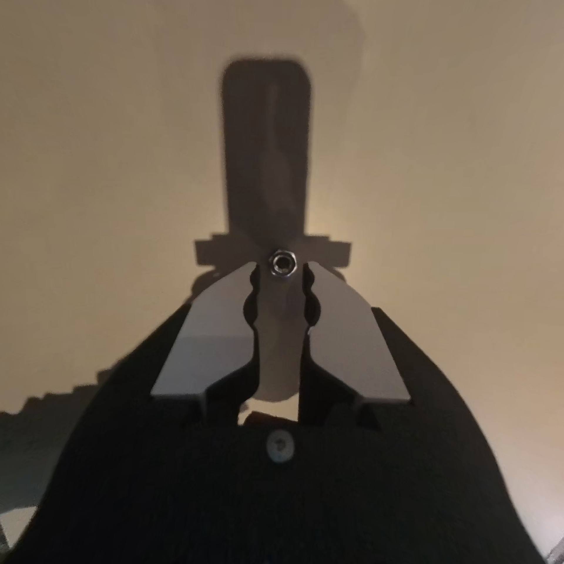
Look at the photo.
[request] Need the farther of point (235, 99) and point (37, 481) from the camera.
[reply] point (37, 481)
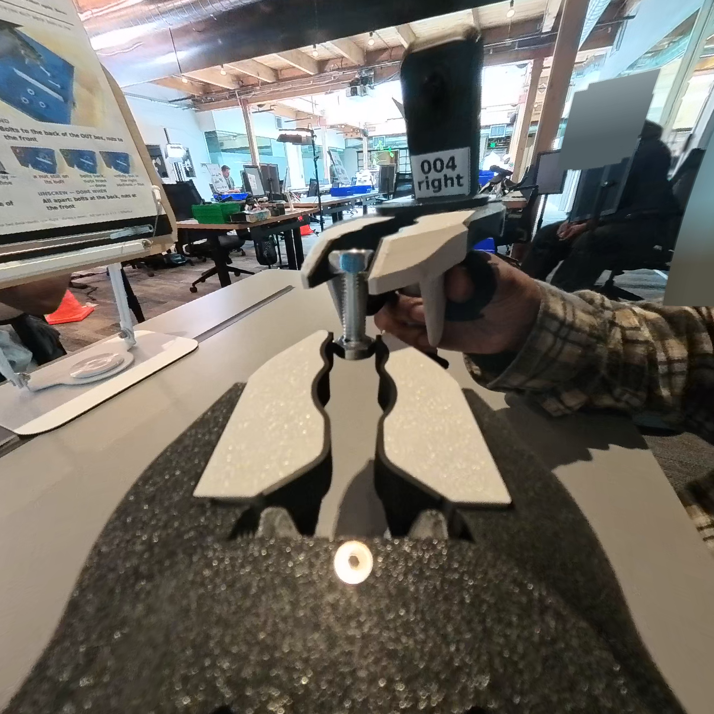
[request] Need the farther of point (645, 630) and point (704, 77) from the camera.
[reply] point (704, 77)
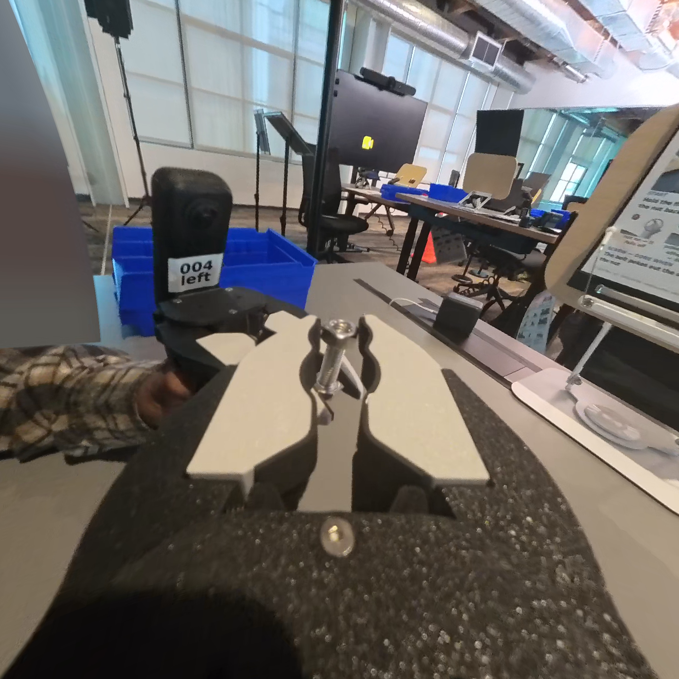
[request] Need the farther of point (644, 37) and point (151, 381) from the camera.
[reply] point (644, 37)
